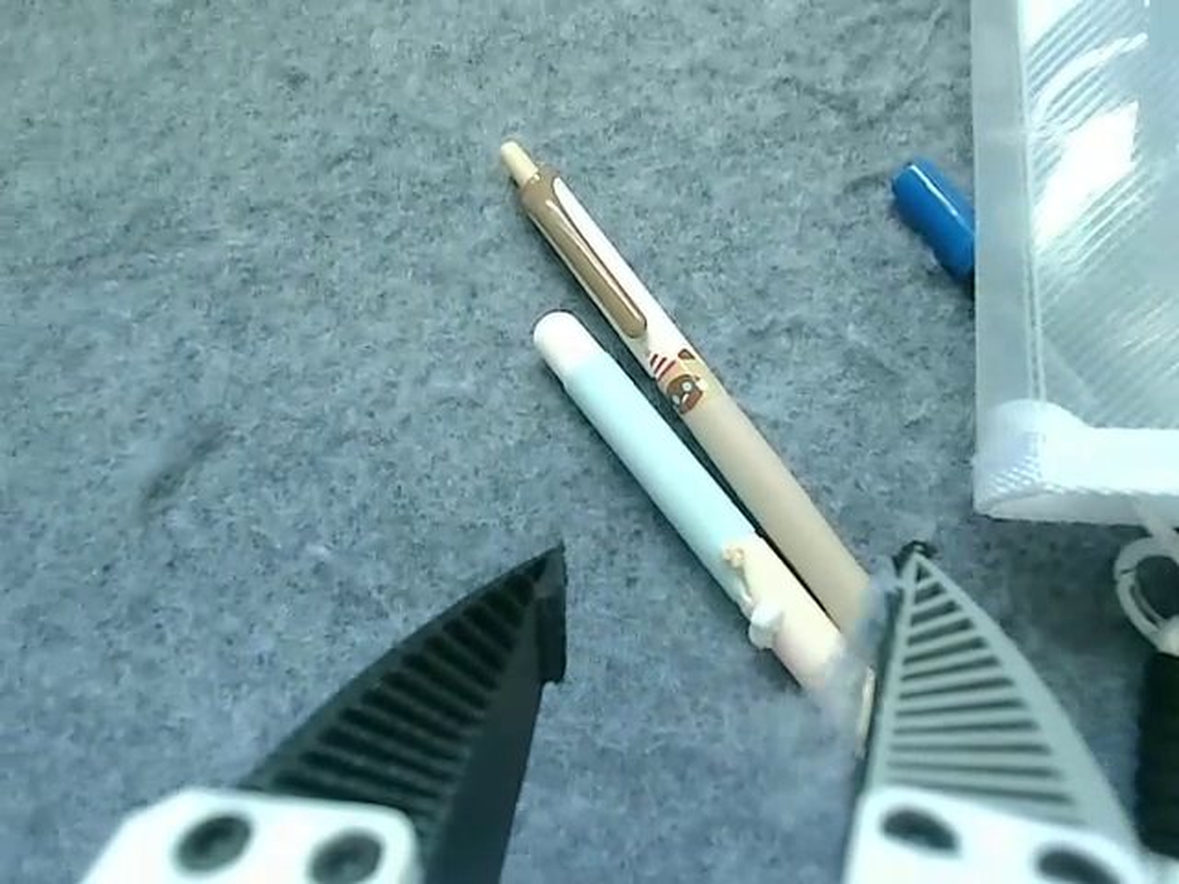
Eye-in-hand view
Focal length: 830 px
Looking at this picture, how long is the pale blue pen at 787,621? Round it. 9 centimetres.
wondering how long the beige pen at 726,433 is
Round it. 13 centimetres.
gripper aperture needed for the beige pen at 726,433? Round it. 1 centimetre.
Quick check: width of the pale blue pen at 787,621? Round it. 1 centimetre.
